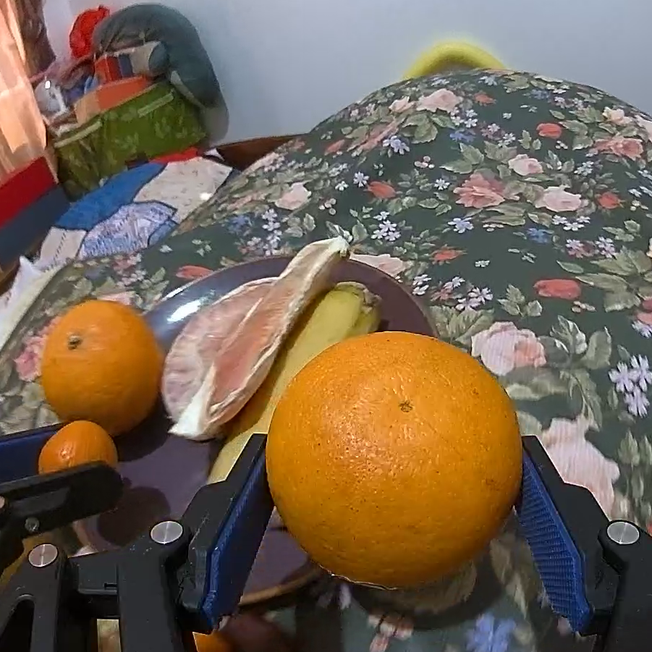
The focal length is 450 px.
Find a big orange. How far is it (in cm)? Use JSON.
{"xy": [394, 438], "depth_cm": 8.9}
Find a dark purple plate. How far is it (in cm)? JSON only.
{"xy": [164, 470], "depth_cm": 18.1}
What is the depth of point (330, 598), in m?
0.134
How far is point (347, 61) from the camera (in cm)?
125.3
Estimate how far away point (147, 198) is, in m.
0.848
